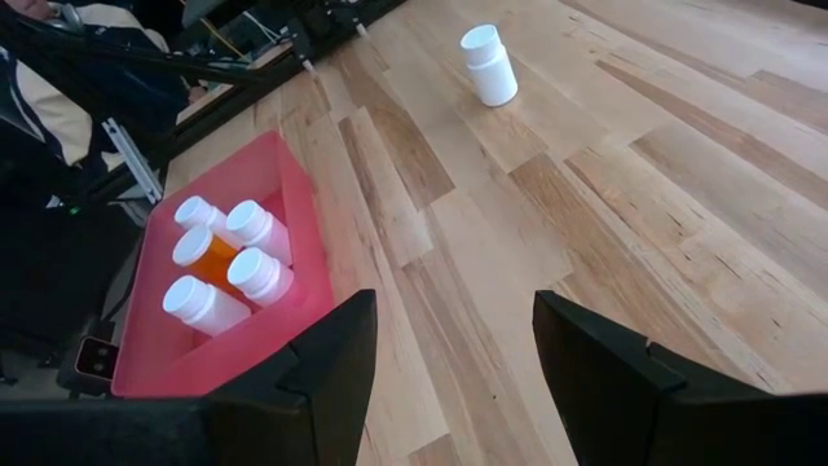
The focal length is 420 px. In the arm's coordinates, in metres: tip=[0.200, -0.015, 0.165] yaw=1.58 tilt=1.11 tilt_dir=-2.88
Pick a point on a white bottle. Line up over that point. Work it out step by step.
White bottle: at (208, 310)
Going straight down, the gripper lands at: (586, 450)
Error right in the picture ≈ -0.283 m
Error up in the picture ≈ 0.130 m
Picture right, in the arm's axes = (cos(yaw), sin(yaw)) = (cos(1.58), sin(1.58)) = (-0.009, 1.000)
Picture up, in the arm's axes = (-sin(yaw), cos(yaw)) = (-1.000, -0.009)
Move = error right * picture right + error up * picture up = -0.283 * (-0.009, 1.000) + 0.130 * (-1.000, -0.009) = (-0.127, -0.284) m
Goal = tip + move = (0.200, -0.015) + (-0.127, -0.284) = (0.073, -0.299) m
Length of the move = sqrt((-0.127)^2 + (-0.284)^2) = 0.311 m
Lined up already (within 0.02 m)? 0.311 >= 0.02, so no
